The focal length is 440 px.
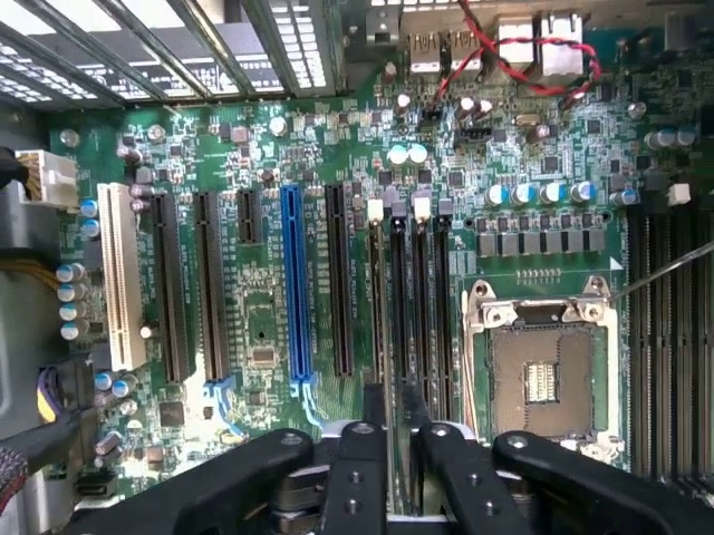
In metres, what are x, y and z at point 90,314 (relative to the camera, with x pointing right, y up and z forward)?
(-0.127, -0.020, 0.209)

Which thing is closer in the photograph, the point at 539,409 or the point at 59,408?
the point at 59,408

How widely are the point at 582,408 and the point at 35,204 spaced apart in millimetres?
270

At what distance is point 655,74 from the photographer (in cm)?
20.6

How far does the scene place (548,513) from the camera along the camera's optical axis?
0.306 feet

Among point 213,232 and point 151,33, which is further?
point 213,232

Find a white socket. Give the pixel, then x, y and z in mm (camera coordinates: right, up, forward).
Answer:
(117, 279), at (-107, -3, 196)

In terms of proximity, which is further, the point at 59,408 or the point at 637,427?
the point at 637,427

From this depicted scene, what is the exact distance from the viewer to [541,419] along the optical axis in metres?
0.213

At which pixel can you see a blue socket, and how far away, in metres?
(293, 283), 0.204 metres

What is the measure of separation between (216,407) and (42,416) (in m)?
0.070

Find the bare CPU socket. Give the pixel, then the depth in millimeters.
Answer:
(543, 368), 212 millimeters

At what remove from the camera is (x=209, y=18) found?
136mm

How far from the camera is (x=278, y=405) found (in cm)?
21.4

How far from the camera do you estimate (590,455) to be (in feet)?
0.699

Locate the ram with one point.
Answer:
(379,323)

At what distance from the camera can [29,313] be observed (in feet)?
0.643

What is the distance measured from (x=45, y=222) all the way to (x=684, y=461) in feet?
1.077

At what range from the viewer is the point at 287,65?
0.555ft

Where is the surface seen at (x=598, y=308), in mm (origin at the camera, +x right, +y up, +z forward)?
(114, -17, 205)

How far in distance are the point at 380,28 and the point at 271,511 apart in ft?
0.570
